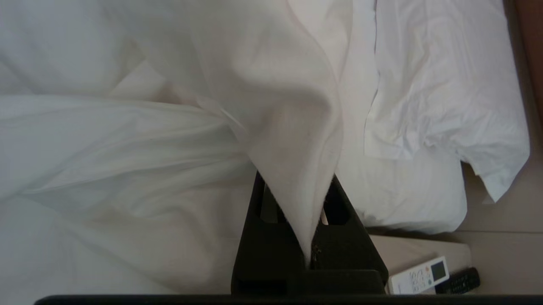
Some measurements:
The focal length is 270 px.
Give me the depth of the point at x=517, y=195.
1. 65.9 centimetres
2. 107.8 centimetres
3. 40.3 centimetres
1
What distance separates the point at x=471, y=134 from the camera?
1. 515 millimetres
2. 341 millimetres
1
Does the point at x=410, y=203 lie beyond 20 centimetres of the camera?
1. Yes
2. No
1
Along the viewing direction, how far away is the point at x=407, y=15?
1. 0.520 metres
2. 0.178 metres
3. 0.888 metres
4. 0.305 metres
1
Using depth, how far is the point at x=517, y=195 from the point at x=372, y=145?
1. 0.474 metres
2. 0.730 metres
1
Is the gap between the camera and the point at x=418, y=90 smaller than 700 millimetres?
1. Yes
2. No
1
